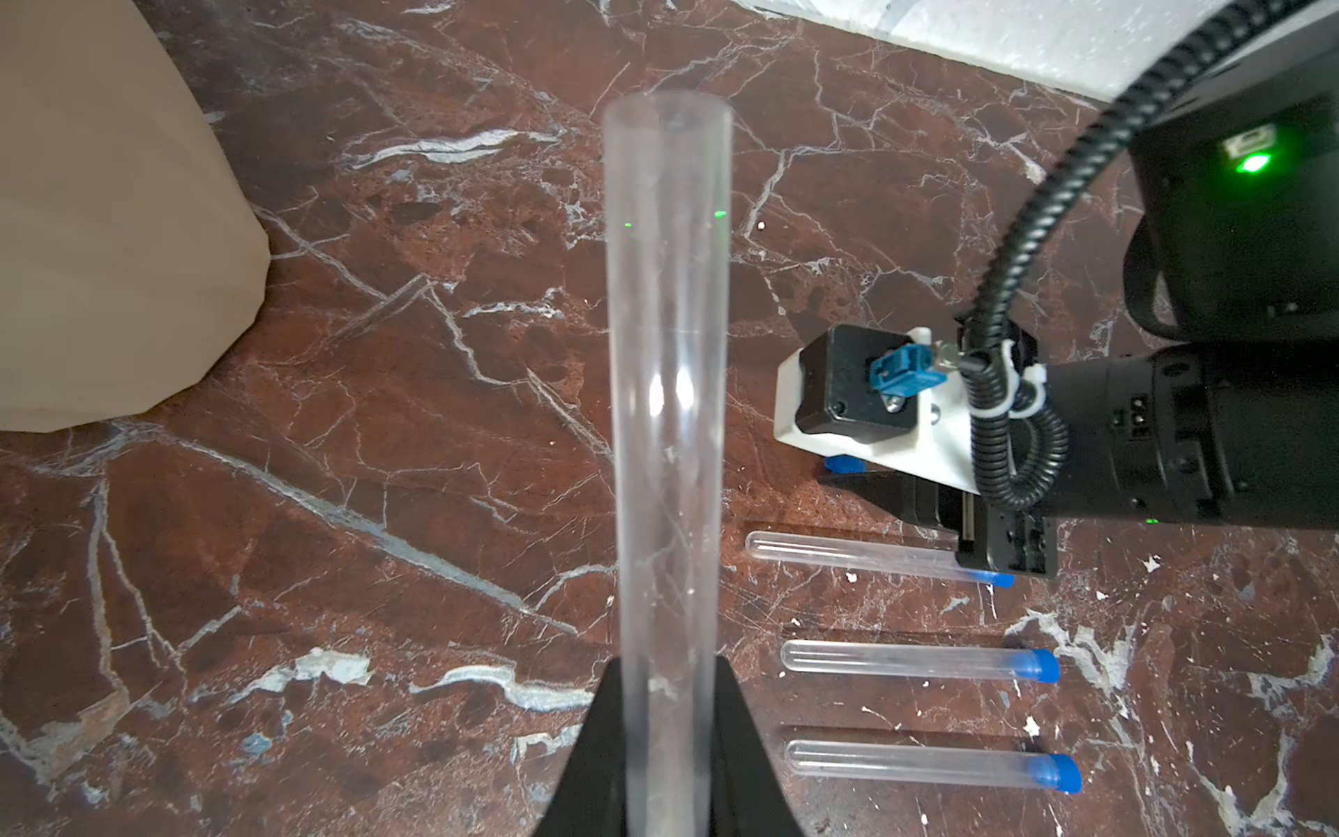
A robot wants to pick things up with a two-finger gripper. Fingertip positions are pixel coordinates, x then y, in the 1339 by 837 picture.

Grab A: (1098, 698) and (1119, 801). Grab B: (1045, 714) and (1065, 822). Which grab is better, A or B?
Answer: B

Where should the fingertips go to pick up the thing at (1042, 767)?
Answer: [[1036, 716], [1051, 824]]

